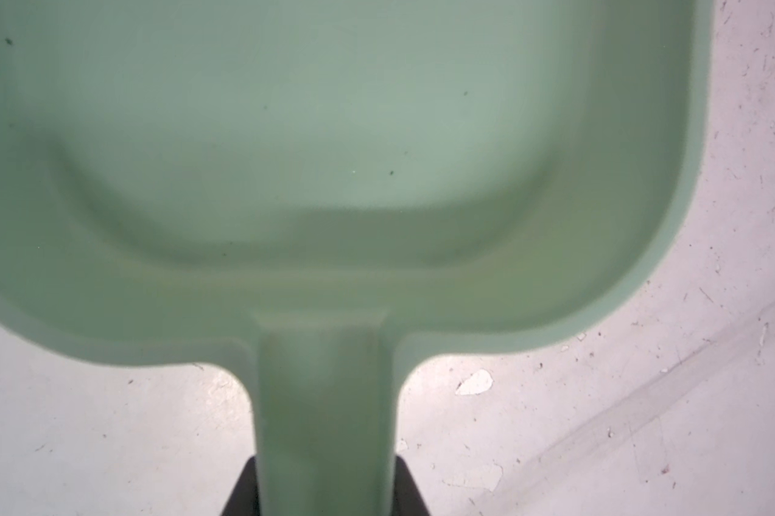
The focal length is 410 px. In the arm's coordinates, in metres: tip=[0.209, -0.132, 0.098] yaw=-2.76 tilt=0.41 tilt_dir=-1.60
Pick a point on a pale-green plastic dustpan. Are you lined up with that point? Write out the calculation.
Pale-green plastic dustpan: pixel (291, 79)
Where the gripper would land: (324, 486)
Offset right in the image: about -0.006 m
Offset up in the image: about 0.087 m
Image right, in the arm's axes = (cos(yaw), sin(yaw)) = (cos(-2.76), sin(-2.76)) = (-0.928, -0.372)
Image up, in the arm's axes = (-sin(yaw), cos(yaw)) = (0.372, -0.928)
Move = offset right * image right + offset up * image up = -0.006 * (-0.928, -0.372) + 0.087 * (0.372, -0.928) = (0.038, -0.079) m
Target = tip + move = (0.209, -0.132) + (0.038, -0.079) = (0.247, -0.211) m
Distance to move = sqrt(0.038^2 + (-0.079)^2) = 0.088 m
Lined up (within 0.02 m)? 0.088 >= 0.02, so no
